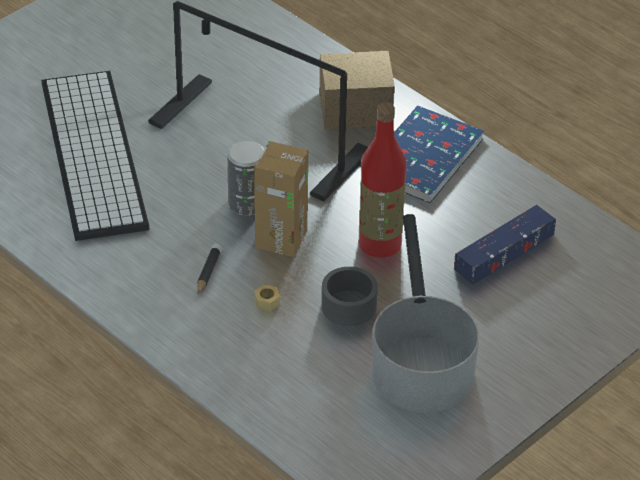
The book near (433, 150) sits 12.3 ft from the camera.
